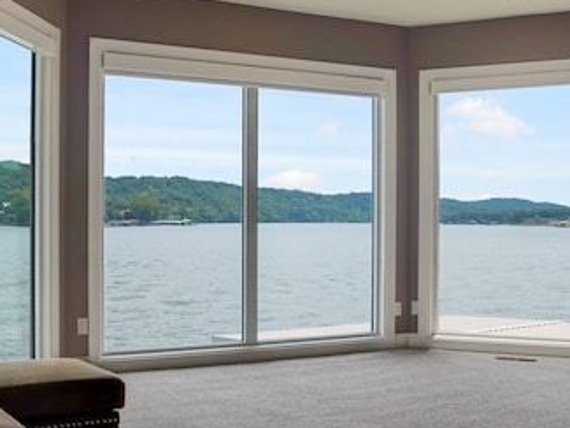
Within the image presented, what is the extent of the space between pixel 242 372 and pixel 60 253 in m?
1.48

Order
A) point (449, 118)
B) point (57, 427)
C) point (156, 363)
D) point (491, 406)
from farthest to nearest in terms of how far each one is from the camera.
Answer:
point (449, 118), point (156, 363), point (491, 406), point (57, 427)

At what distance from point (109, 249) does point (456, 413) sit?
2624mm

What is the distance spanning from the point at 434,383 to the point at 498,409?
74cm

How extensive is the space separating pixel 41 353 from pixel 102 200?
1.11 m

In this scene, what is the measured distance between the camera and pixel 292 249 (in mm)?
6657

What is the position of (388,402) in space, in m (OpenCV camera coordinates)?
(0.60, 1.09, 4.94)

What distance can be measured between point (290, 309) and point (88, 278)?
1689mm

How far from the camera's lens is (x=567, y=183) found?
6.88m

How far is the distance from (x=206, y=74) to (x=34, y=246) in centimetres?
179

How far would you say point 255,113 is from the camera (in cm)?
644

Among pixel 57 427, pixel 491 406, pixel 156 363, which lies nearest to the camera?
pixel 57 427

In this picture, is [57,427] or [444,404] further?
[444,404]

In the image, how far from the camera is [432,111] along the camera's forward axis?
6.98m

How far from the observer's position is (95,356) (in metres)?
5.70

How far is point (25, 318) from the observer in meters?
5.21

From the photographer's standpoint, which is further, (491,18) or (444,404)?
(491,18)

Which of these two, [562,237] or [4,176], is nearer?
[4,176]

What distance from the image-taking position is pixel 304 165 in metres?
6.70

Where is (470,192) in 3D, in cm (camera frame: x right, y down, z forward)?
(154, -18, 705)

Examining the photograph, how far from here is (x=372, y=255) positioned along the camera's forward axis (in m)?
7.02

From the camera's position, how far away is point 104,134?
19.1 ft

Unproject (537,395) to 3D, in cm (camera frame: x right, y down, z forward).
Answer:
(153, 110, 519)
